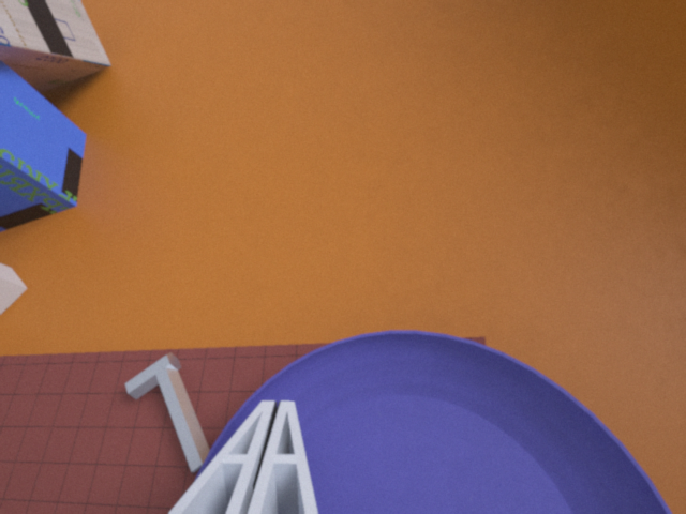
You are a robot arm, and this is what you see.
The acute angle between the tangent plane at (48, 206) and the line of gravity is 0°.
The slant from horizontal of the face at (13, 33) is 90°.
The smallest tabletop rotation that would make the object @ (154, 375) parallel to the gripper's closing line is 57°.
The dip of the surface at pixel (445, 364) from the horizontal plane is 34°.
